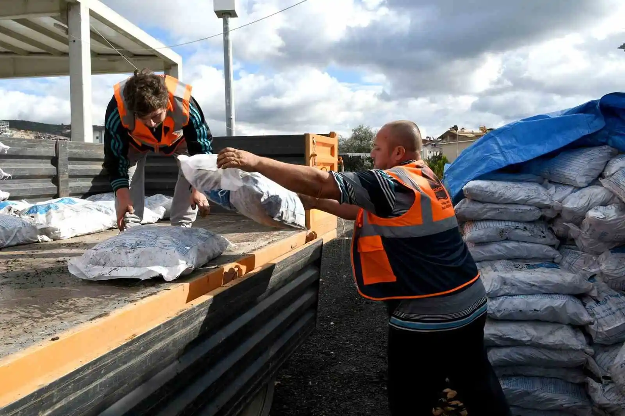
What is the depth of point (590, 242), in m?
2.750
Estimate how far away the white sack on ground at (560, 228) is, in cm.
296.1
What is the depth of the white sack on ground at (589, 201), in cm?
271.8
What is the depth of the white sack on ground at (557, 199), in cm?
291.4
